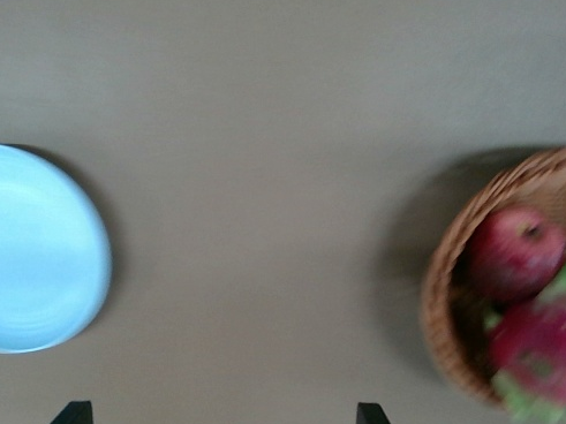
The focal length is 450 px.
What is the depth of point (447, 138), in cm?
39.6
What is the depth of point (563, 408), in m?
0.340
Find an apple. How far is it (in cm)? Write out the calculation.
Location: (517, 248)
Endpoints: (483, 294), (543, 215)
Apparent span = sqrt((543 - 483)^2 + (294 - 215)^2) = 99 px
True span: about 7.8 cm
Depth = focal length * true span / apparent span = 450 * 7.8 / 99 = 35.5 cm
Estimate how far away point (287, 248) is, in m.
0.426
